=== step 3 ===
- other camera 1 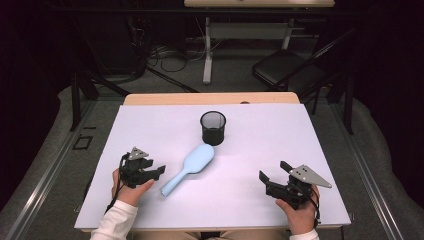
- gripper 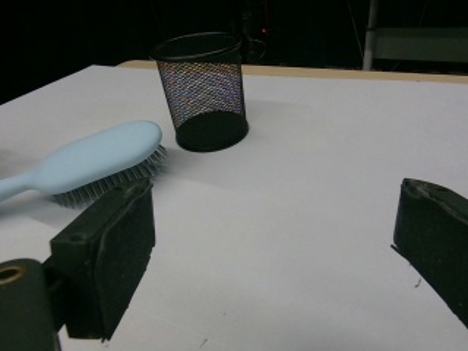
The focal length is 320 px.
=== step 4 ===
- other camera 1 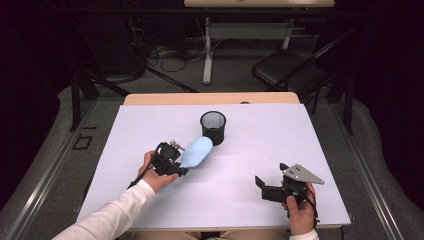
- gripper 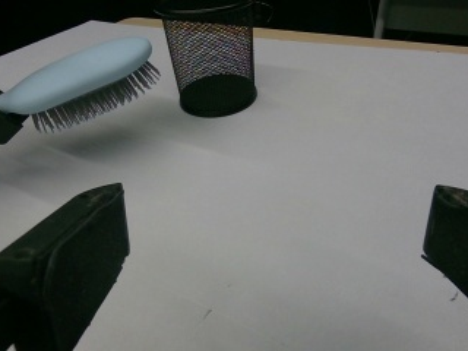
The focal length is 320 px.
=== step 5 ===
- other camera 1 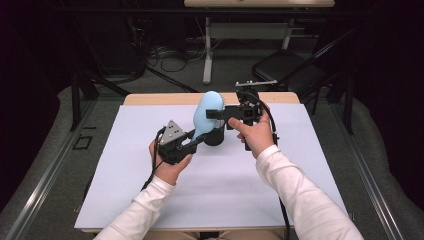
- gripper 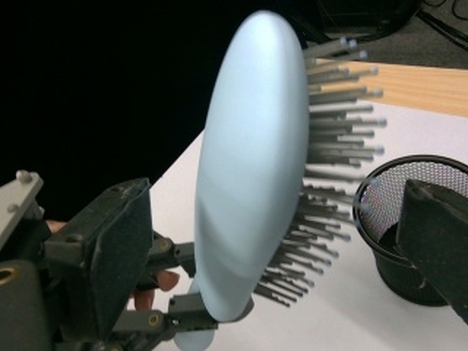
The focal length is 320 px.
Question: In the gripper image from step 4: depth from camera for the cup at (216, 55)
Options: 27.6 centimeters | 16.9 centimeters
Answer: 27.6 centimeters

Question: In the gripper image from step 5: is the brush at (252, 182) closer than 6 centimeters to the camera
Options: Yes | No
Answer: No

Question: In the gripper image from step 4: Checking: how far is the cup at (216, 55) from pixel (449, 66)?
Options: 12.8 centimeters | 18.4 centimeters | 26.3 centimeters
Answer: 26.3 centimeters

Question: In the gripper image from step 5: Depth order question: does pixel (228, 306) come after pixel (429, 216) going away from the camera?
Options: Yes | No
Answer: Yes

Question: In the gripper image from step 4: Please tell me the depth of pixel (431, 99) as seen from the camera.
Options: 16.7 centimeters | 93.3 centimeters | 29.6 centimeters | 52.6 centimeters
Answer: 29.6 centimeters

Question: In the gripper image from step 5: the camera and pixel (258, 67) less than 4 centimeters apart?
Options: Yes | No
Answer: No

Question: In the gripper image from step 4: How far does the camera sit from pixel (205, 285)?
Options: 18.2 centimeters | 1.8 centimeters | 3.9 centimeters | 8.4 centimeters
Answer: 18.2 centimeters

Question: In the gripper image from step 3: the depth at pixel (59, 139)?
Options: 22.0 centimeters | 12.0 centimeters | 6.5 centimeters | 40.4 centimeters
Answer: 40.4 centimeters

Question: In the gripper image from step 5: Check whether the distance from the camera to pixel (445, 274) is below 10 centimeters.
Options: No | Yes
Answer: Yes

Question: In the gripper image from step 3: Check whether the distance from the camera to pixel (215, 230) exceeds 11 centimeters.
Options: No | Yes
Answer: Yes

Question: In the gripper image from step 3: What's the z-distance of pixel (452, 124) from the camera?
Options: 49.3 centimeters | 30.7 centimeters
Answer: 30.7 centimeters

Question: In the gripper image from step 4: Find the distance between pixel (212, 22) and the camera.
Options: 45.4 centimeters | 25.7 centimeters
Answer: 25.7 centimeters

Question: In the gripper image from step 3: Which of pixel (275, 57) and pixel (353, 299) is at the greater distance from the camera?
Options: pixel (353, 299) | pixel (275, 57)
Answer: pixel (275, 57)

